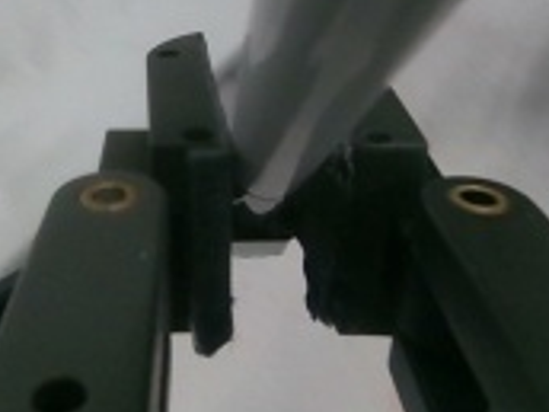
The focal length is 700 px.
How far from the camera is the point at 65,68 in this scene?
199mm

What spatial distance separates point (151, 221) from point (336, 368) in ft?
0.551

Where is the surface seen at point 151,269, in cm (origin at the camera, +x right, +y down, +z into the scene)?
(-1.2, 0.6, 6.7)

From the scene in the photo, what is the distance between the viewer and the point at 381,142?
88mm

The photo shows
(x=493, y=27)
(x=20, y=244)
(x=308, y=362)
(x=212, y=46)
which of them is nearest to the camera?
(x=20, y=244)

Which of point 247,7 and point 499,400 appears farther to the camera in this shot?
point 247,7

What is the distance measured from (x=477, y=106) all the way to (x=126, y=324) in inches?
12.51

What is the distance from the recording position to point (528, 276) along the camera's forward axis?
7.1cm

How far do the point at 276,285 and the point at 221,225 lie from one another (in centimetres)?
15.7

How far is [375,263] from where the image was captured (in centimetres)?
9.3

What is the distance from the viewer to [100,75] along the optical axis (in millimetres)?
209

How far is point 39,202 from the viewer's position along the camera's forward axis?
0.615ft

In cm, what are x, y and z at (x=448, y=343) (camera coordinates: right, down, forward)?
(1.9, 1.5, 8.2)

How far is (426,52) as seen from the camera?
0.365m

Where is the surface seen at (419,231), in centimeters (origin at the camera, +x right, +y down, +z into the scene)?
(1.6, 0.3, 8.1)

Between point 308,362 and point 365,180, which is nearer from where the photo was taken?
point 365,180

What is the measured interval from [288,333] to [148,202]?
163mm

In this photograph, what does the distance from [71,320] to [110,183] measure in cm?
2.3

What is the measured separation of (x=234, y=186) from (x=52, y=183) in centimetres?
11.3

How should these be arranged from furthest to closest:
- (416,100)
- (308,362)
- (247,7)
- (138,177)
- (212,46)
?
(416,100) → (247,7) → (212,46) → (308,362) → (138,177)

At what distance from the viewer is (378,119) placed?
0.093 m

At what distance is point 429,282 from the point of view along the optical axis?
3.16 inches
